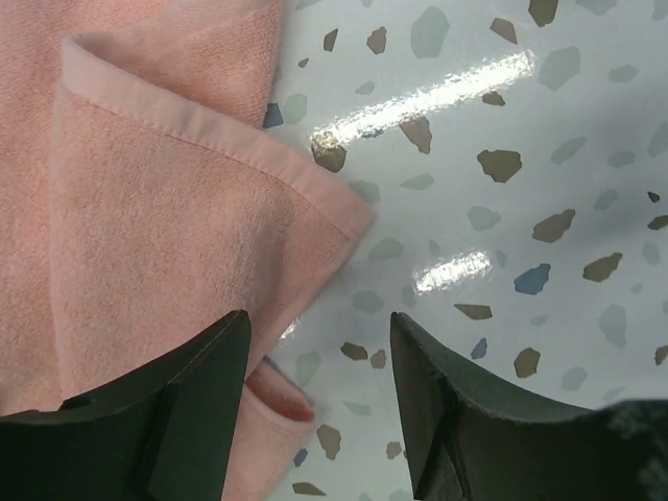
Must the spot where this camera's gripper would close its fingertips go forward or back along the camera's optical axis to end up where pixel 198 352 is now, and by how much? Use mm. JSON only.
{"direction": "back", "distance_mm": 46}

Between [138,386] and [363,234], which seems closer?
[138,386]

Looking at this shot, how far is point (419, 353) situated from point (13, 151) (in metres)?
0.205

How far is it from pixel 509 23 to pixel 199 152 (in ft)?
0.467

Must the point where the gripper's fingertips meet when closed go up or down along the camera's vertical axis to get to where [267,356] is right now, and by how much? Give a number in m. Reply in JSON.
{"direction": "down", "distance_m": 0.027}

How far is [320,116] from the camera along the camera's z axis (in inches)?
7.20

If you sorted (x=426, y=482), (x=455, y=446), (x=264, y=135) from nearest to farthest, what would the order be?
(x=455, y=446) → (x=426, y=482) → (x=264, y=135)

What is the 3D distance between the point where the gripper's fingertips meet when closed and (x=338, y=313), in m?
0.052

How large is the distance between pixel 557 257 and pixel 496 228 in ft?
0.106

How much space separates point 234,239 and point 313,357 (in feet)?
0.236

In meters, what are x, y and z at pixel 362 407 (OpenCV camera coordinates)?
(0.011, 0.078, 0.207)

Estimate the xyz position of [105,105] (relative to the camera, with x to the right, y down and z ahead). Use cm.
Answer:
(-8.9, -5.6, 15.3)

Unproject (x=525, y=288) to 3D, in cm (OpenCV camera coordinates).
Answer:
(8.8, 1.6, 19.2)

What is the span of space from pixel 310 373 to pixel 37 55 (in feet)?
0.633

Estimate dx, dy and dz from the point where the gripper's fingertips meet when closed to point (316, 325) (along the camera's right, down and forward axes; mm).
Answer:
(-4, 11, 52)

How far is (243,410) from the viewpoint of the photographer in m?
0.194

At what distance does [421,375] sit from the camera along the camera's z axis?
0.318 feet

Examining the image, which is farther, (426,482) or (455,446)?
(426,482)

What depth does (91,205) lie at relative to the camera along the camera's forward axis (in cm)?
16.4

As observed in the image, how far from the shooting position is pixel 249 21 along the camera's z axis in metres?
0.170

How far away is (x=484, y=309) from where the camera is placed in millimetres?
195

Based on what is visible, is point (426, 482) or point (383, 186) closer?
point (426, 482)

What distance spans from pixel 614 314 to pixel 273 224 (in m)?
0.166

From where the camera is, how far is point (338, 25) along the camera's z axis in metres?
0.176

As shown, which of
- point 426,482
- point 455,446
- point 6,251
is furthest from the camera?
point 6,251

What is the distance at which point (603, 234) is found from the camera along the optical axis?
18.5 cm

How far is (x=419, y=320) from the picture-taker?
0.648ft
